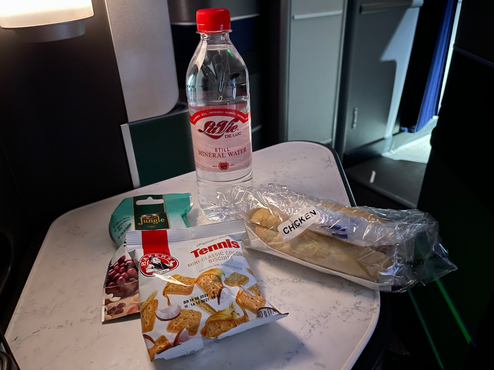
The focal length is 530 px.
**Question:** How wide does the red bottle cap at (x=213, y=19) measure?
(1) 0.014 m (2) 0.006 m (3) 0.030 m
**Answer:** 3

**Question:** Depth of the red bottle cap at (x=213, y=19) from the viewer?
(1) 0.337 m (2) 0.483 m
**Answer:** 2

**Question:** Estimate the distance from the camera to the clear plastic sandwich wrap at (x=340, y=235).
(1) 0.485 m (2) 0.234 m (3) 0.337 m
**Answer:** 1

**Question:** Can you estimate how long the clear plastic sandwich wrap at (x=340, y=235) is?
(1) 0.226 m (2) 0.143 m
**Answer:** 1

